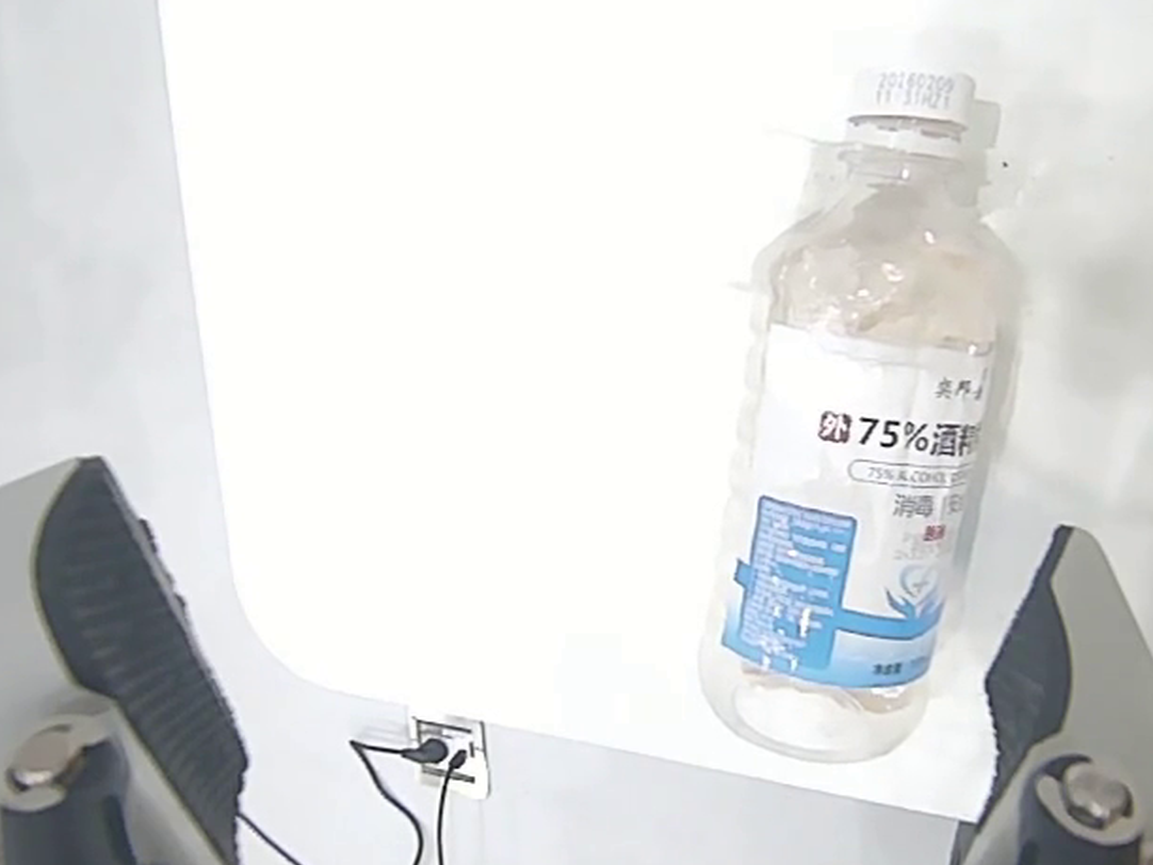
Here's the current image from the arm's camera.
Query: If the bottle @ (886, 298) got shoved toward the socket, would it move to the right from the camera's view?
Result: No.
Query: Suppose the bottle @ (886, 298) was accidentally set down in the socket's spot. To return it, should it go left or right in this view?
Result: Right.
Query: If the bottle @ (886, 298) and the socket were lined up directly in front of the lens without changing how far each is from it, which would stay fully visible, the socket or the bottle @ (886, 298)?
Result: The bottle.
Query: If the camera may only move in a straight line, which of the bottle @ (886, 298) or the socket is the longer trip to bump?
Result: The socket.
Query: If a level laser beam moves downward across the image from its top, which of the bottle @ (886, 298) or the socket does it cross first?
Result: The bottle.
